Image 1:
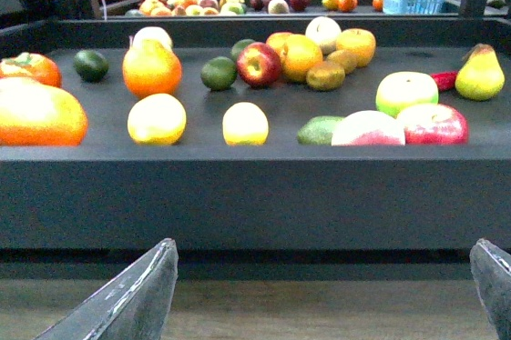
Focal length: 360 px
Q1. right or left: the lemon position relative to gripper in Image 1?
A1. Left

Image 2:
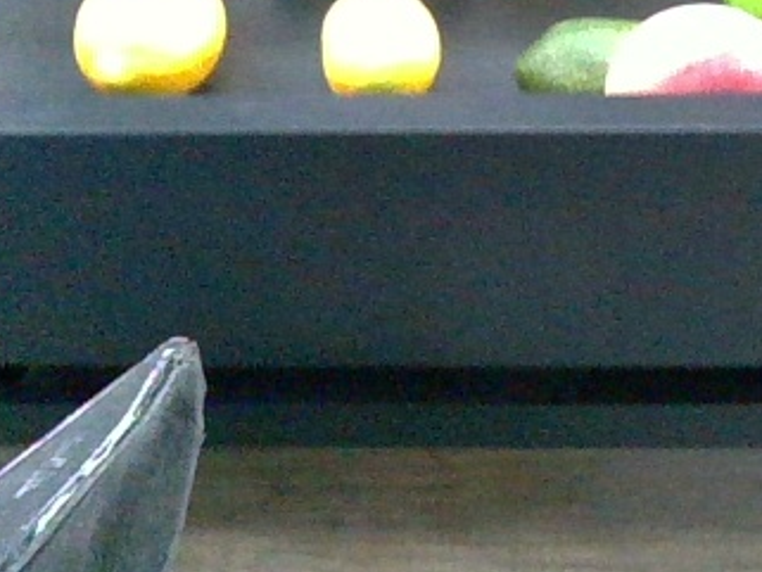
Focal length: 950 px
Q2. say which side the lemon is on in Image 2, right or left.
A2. Left

